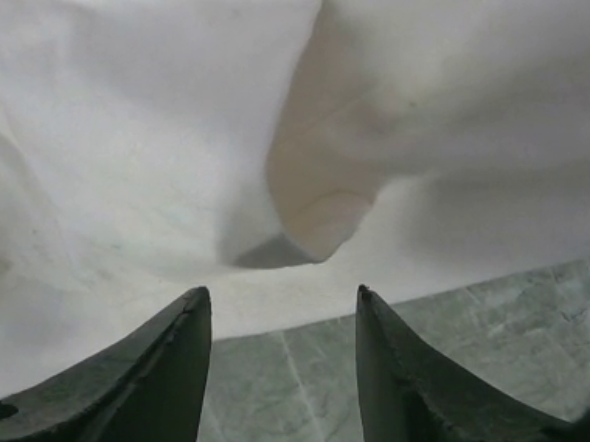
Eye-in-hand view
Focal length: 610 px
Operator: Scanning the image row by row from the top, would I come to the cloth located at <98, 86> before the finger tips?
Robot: yes
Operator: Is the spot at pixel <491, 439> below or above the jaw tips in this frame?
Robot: below
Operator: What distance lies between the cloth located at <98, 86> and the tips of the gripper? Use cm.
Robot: 7.6
